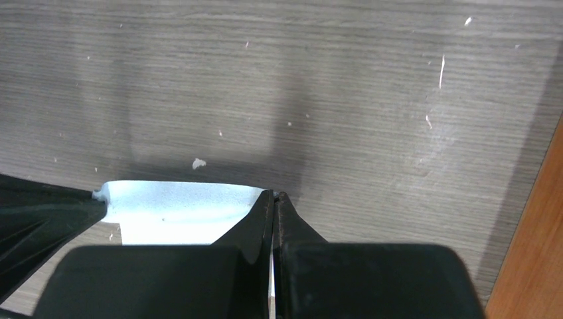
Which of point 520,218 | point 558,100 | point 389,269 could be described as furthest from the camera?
point 520,218

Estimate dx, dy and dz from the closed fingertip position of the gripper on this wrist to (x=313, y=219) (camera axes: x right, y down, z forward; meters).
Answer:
(0.026, 0.019, 0.040)

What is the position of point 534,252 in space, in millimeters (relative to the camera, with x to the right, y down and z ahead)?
(136, 47, 151)

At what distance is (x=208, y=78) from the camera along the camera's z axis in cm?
17.3

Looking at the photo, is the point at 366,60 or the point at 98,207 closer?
the point at 366,60

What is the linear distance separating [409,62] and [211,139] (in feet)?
0.406

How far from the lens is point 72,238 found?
0.169 m

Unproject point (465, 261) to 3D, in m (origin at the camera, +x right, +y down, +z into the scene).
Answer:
(0.118, 0.062, 0.179)

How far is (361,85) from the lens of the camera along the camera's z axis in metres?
0.158

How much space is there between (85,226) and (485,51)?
0.800 ft

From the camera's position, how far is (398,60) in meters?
0.151

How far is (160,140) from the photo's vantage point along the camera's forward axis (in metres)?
0.192

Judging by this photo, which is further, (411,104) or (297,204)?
(297,204)

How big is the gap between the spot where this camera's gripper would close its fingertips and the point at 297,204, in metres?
0.043

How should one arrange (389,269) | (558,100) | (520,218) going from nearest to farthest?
(389,269) → (558,100) → (520,218)

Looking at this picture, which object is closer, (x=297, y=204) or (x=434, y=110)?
(x=434, y=110)

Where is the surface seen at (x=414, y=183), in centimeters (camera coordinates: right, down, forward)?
(8.1, 1.2, 17.0)

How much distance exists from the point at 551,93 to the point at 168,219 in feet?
0.720

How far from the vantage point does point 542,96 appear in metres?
0.144

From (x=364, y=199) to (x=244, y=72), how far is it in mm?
105

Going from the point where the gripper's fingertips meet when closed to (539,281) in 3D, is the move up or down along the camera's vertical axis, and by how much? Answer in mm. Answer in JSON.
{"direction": "down", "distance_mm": 42}

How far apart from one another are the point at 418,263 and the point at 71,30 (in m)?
0.229

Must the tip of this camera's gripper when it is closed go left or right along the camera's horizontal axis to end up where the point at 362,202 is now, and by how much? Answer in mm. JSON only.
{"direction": "right", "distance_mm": 56}

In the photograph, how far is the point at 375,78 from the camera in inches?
6.14

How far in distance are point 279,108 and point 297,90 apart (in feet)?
0.048

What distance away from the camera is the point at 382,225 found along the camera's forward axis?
0.181m

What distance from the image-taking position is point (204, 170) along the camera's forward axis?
0.193 m
